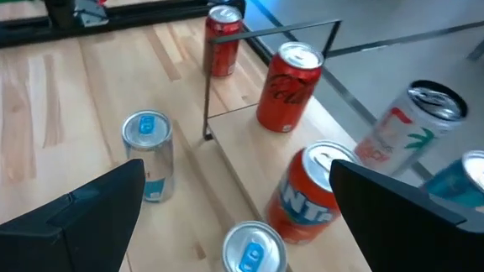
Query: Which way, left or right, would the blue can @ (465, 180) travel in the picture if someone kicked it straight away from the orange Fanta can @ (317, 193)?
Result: right
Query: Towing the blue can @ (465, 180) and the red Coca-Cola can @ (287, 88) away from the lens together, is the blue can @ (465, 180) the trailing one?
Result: yes
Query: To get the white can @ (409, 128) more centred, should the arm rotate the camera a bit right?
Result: yes
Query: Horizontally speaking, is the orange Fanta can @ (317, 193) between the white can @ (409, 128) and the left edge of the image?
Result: yes
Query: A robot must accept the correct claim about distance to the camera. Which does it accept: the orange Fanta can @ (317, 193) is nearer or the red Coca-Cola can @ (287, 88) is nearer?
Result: the orange Fanta can is nearer
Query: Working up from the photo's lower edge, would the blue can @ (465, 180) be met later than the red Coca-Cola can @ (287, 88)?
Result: no
